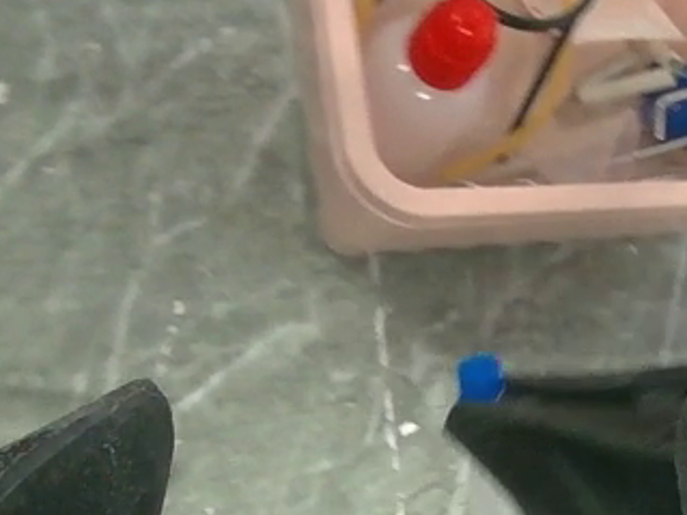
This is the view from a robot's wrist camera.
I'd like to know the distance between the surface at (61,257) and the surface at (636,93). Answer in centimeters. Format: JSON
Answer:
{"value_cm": 32.1}
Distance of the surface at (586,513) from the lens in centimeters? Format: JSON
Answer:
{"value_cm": 22.3}
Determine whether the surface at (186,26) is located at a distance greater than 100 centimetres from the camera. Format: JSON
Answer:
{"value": false}
